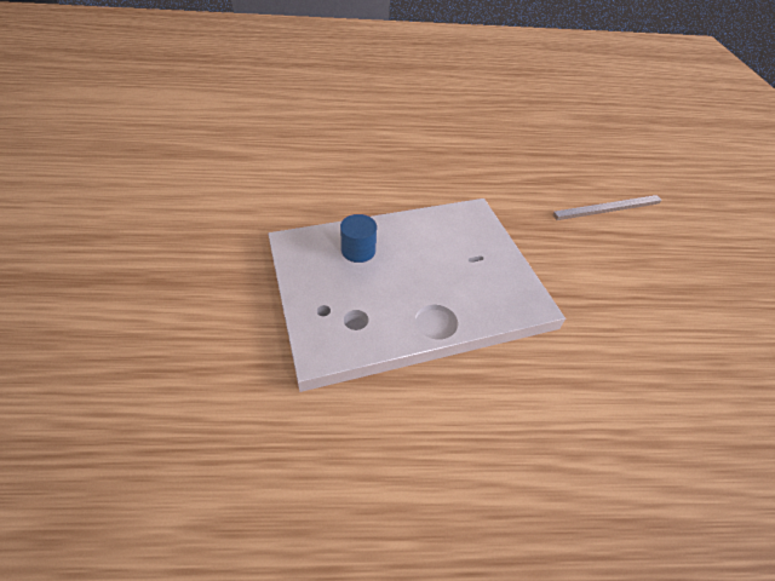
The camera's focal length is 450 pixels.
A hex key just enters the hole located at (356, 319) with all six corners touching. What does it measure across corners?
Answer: Approximately 0.8 inches
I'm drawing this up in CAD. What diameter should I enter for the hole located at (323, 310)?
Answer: Approximately 0.4 inches
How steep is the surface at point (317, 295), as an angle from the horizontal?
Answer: Approximately 0 degrees
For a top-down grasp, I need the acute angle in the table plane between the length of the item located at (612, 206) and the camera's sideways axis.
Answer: Approximately 16 degrees
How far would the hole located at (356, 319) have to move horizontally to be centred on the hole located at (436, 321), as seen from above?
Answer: Approximately 2.4 inches
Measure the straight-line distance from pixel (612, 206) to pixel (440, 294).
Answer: Approximately 9.1 inches
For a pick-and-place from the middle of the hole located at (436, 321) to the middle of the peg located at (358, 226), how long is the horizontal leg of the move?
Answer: Approximately 3.8 inches
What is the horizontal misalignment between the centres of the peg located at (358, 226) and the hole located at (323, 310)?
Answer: Approximately 2.8 inches
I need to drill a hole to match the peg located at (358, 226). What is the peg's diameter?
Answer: Approximately 1.2 inches
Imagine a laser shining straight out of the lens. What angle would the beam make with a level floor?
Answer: Approximately 50 degrees
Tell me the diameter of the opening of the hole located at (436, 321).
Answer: Approximately 1.3 inches
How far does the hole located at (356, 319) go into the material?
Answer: Approximately 0.5 inches
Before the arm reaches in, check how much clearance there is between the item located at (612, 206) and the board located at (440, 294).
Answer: Approximately 2.7 inches
